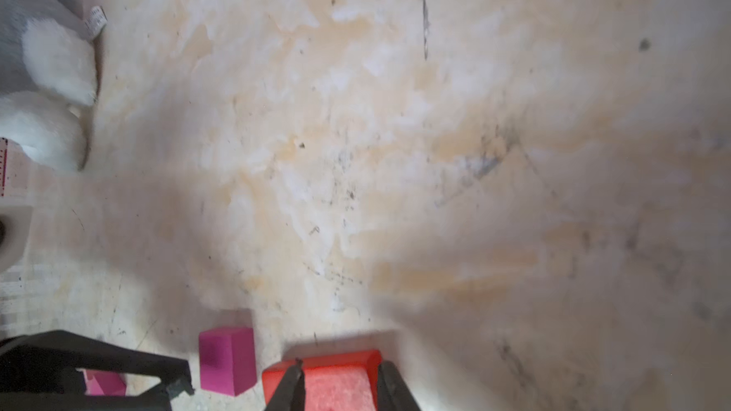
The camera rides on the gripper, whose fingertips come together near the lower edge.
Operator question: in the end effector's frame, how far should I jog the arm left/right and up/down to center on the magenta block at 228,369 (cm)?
The sideways and vertical offset from the gripper's axis to the magenta block at 228,369 is 5.9 cm to the left and 4.2 cm down.

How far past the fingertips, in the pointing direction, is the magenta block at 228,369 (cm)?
Moving straight along its axis, the tool tip reaches the level of the magenta block at 228,369 after 4.0 cm.

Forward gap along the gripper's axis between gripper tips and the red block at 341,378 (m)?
For the fingertips to be even with the red block at 341,378, the arm must advance 0.014 m.

